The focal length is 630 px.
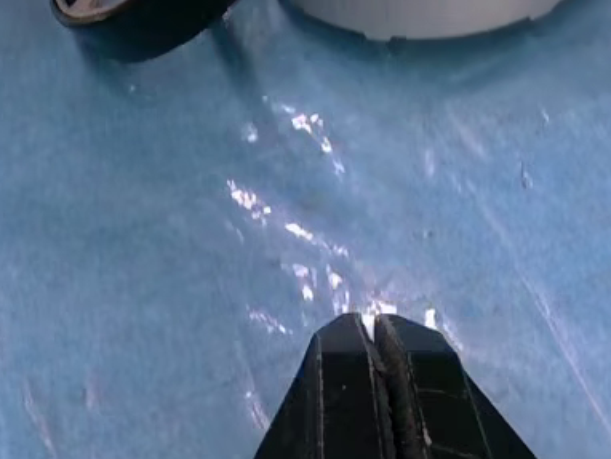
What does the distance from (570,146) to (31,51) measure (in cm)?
13.4

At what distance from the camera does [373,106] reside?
0.143 m

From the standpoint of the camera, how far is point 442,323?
0.384 feet

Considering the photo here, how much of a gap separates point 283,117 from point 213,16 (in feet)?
0.085

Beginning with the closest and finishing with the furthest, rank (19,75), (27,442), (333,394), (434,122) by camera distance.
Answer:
(333,394), (27,442), (434,122), (19,75)

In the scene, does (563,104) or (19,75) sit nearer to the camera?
(563,104)

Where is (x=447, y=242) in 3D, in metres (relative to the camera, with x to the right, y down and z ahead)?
(0.028, 0.003, 0.125)

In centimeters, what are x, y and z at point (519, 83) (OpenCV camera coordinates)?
(4.6, -3.1, 14.0)

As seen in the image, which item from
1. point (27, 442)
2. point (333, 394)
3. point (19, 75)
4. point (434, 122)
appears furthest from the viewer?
point (19, 75)

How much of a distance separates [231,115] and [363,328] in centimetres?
7.1

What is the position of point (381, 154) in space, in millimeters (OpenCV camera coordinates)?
(16, -16, 137)

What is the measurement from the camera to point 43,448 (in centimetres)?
11.6

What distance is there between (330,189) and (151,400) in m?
0.056

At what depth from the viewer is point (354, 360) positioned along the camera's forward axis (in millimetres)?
80

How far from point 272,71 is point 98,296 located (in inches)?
2.59

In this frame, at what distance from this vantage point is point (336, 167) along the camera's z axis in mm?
137

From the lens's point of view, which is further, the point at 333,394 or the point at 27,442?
the point at 27,442

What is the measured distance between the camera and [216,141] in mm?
144

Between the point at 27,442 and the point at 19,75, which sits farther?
the point at 19,75

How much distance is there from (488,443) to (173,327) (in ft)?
0.242

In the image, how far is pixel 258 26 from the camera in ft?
0.520

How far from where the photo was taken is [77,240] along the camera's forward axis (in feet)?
0.450

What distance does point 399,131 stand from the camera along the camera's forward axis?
0.455ft
